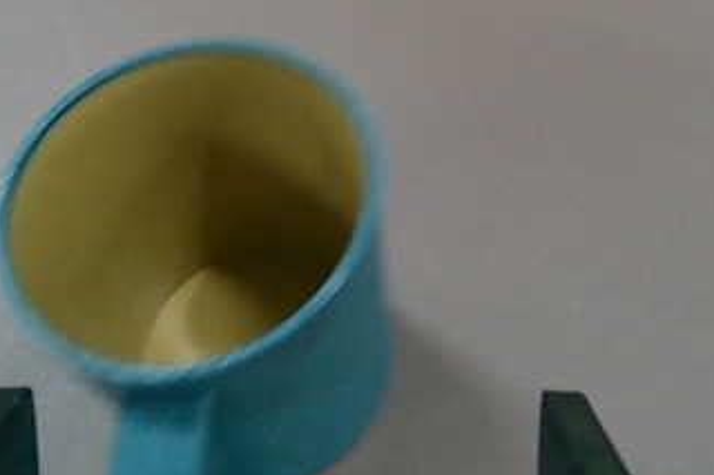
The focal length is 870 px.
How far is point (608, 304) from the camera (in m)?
0.26
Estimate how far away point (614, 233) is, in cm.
27.3
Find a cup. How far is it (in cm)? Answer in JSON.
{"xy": [188, 217], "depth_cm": 24.6}
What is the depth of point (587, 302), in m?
0.26
